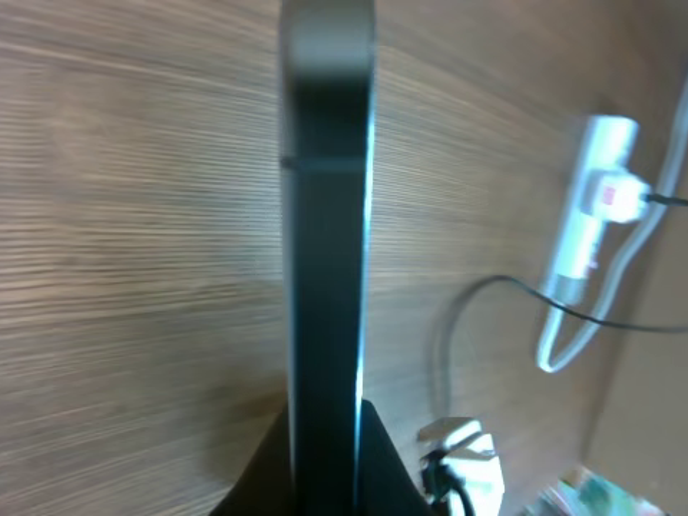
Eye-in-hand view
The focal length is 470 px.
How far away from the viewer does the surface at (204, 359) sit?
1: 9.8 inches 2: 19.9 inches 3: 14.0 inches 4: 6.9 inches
1

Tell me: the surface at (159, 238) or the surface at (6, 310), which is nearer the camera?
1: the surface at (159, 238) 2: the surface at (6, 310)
2

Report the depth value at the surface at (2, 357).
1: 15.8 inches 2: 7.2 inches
2

